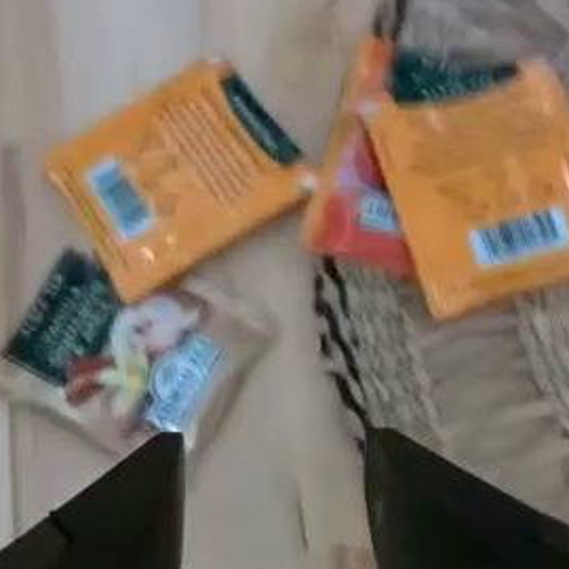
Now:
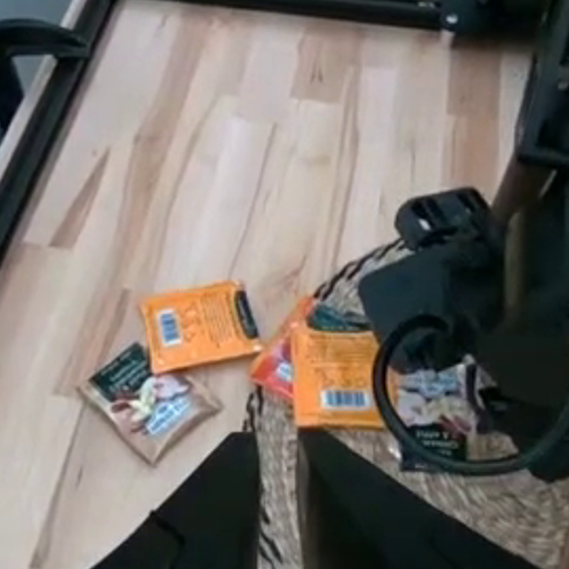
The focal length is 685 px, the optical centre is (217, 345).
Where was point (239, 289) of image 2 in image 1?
[225, 75]
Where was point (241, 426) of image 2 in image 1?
[318, 350]
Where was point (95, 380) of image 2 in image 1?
[16, 351]
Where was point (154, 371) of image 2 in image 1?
[126, 299]
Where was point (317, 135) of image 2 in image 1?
out of view
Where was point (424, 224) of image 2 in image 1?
out of view
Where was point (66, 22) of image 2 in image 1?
out of view
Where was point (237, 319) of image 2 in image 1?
[245, 135]
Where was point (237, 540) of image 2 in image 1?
on the gripper
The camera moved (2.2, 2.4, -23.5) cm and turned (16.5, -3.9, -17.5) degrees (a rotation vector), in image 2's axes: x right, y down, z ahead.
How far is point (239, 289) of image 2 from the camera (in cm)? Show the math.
Same point in image 1: (225, 75)
Lens distortion: small
Corrected for the turn = (225, 75) rotated by (-16.5, 3.9, 17.5) degrees = (317, 302)
Parallax in x = 317 − 239 = 78 px
Pixels from centre = 317 − 217 = 100 px
Depth = (focal length × move right − pixels from centre × move ahead) ÷ parallax = (685 × 2.2 − 100 × (-23.5)) ÷ 78 = (1507 − (-2350)) ÷ 78 = 3857 ÷ 78 = 49.4 cm
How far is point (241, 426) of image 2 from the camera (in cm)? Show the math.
Same point in image 1: (318, 350)
Lens distortion: small
Corrected for the turn = (318, 350) rotated by (-16.5, 3.9, 17.5) degrees = (334, 592)
Parallax in y = 592 − 426 = 166 px
Pixels from centre = 592 − 345 = 247 px
Depth = (focal length × move down − pixels from centre × move ahead) ÷ parallax = (685 × 2.4 − 247 × (-23.5)) ÷ 166 = (1644 − (-5804.5)) ÷ 166 = 7448.5 ÷ 166 = 44.9 cm
